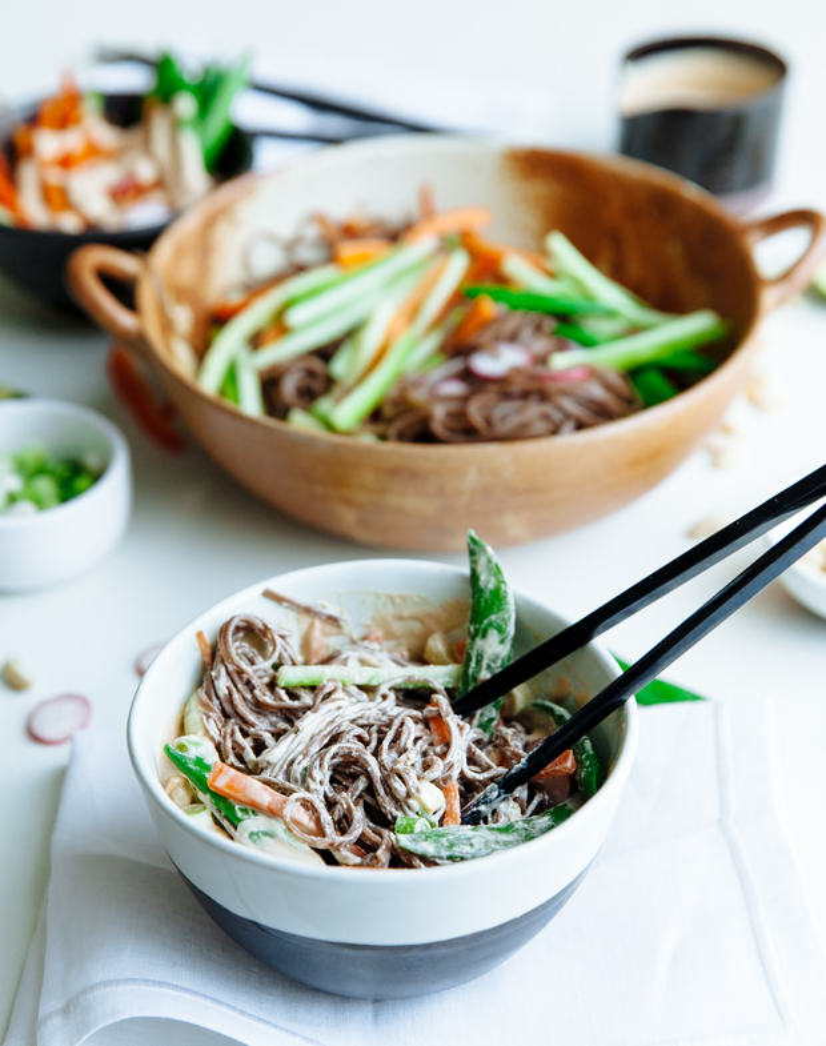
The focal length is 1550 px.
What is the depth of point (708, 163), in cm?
75.1
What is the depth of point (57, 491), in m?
0.582
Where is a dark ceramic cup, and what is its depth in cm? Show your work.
Position in the image: (705, 113)
Endpoints: (633, 49), (773, 172)
Apparent size = sqrt((773 - 633)^2 + (172 - 49)^2) = 186 px
True size: about 9.2 cm
Depth = focal length * true size / apparent size = 1550 * 9.2 / 186 = 76.7 cm
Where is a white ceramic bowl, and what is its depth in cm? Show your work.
Position in the image: (357, 900)
Endpoints: (133, 712), (557, 908)
Apparent size = sqrt((557 - 133)^2 + (908 - 712)^2) = 467 px
True size: about 12.3 cm
Depth = focal length * true size / apparent size = 1550 * 12.3 / 467 = 40.8 cm
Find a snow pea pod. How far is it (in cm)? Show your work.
Position in the image: (488, 624)
Endpoints: (488, 546), (488, 733)
Apparent size = 733 - 546 = 187 px
True size: about 5.6 cm
Depth = focal length * true size / apparent size = 1550 * 5.6 / 187 = 46.4 cm
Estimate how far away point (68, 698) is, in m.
0.531
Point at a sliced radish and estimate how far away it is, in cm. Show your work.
Position in the image: (57, 718)
Endpoints: (28, 733), (89, 704)
Apparent size = sqrt((89 - 28)^2 + (733 - 704)^2) = 68 px
True size: about 2.3 cm
Depth = focal length * true size / apparent size = 1550 * 2.3 / 68 = 52.4 cm
